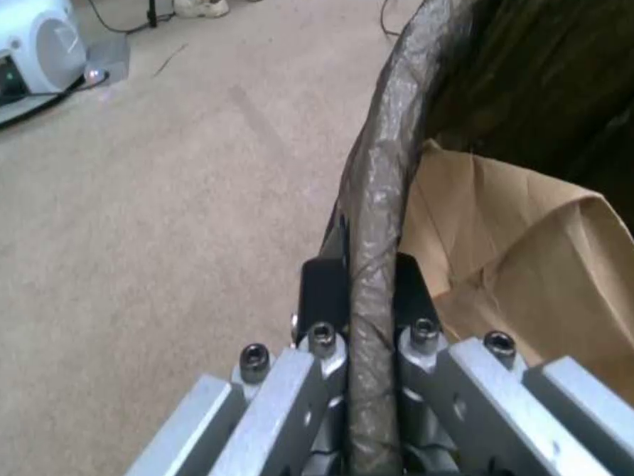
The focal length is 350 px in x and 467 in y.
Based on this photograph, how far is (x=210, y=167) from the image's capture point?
0.919 m

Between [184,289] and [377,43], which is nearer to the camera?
[184,289]

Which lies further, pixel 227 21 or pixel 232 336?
pixel 227 21

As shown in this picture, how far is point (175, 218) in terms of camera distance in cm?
81.8

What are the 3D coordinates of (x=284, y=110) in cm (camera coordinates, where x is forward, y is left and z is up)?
(104.5, 9.7, 28.8)

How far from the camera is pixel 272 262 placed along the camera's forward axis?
2.360 feet

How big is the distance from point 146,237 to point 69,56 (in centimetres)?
75.6

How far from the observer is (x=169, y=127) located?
1.044 metres

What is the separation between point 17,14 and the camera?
41.37 inches

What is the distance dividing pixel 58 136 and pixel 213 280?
745 millimetres

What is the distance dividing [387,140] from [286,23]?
4.748 feet

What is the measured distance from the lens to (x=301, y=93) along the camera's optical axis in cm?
109.7

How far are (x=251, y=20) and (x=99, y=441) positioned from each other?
1.311m

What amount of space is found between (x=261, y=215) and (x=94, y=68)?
2.988 feet

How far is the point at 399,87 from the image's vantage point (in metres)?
0.131

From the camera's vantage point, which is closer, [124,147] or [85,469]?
[85,469]

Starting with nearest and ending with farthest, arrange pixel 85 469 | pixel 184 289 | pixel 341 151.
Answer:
pixel 85 469 < pixel 184 289 < pixel 341 151

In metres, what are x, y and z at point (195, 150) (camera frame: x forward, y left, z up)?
(0.967, 0.336, 0.183)

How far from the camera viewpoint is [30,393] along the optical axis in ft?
1.963

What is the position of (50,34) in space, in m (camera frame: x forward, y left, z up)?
(1.120, 0.858, 0.492)

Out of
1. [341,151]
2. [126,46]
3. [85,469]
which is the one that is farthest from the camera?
[126,46]

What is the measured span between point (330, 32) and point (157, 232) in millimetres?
902

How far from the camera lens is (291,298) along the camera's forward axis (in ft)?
2.167
